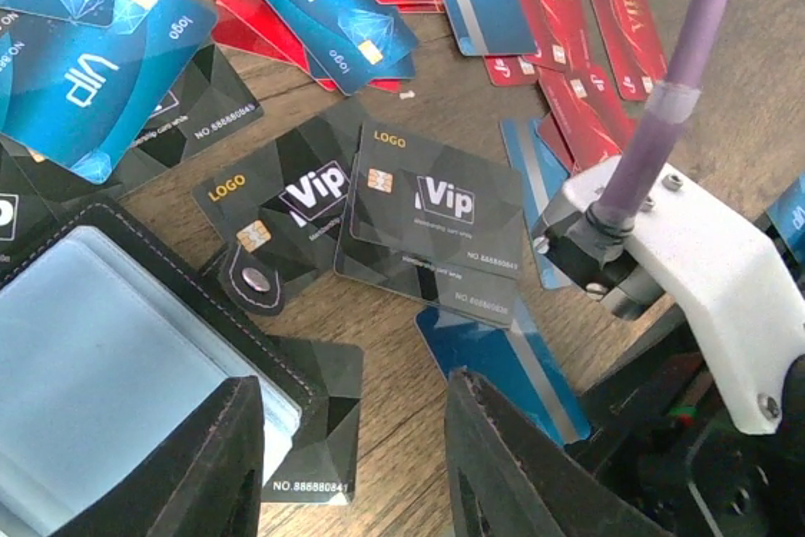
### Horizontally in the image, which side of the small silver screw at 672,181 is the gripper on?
Left

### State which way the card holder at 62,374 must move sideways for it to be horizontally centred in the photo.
Right

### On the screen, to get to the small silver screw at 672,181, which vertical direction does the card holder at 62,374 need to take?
Up

